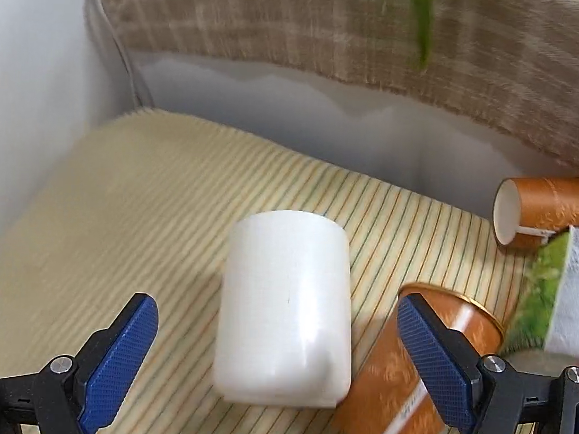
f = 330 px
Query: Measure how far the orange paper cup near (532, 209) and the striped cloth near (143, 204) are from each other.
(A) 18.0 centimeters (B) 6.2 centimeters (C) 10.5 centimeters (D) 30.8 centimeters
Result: D
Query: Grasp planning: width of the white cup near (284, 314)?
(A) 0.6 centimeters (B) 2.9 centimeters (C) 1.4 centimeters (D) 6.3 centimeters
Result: D
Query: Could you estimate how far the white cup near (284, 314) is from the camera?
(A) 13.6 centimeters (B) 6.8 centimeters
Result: A
